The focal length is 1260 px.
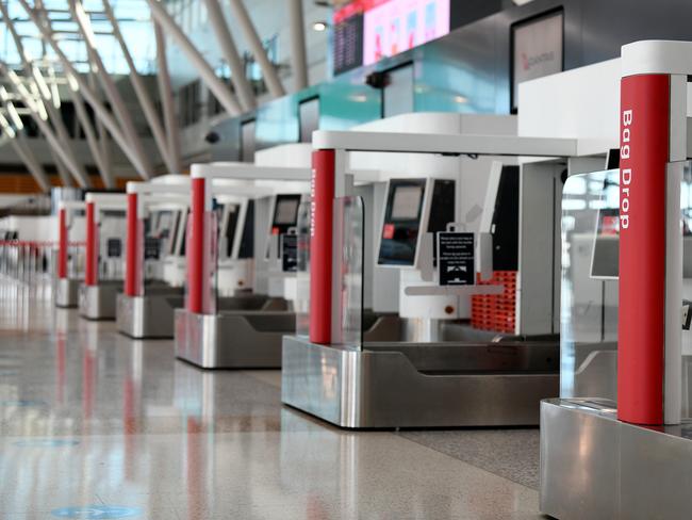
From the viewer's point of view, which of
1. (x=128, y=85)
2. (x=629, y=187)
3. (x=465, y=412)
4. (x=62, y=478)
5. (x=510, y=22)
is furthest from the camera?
(x=128, y=85)

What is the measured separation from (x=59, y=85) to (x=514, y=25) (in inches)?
2106

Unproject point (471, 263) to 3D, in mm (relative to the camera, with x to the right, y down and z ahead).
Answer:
(963, 29, 9719)

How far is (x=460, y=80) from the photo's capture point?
43.3ft

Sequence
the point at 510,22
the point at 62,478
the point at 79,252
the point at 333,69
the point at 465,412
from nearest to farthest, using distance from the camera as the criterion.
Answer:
the point at 62,478 → the point at 465,412 → the point at 510,22 → the point at 333,69 → the point at 79,252

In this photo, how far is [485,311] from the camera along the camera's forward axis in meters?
11.3

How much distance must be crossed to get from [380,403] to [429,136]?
1.95 metres

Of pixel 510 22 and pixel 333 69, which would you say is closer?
pixel 510 22

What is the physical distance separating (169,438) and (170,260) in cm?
1430

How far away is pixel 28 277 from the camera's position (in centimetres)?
3634

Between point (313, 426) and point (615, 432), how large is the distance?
3.74 meters

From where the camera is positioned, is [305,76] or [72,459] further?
[305,76]

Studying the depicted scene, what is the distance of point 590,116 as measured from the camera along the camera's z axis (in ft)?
30.4

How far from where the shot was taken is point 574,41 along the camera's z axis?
10766 mm

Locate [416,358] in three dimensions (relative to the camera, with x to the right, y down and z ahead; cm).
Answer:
(54, 75, 958)

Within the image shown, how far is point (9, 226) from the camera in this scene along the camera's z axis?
49.6 metres

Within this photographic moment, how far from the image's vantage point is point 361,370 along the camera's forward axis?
8.51m

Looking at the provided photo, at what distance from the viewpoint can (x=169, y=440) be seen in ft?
25.7

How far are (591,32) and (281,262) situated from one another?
199 inches

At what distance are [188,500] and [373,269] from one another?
776 cm

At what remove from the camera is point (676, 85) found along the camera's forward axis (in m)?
5.05

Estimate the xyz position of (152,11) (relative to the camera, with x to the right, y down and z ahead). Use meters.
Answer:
(-3.77, -4.85, 24.62)

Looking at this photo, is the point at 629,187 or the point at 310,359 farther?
the point at 310,359
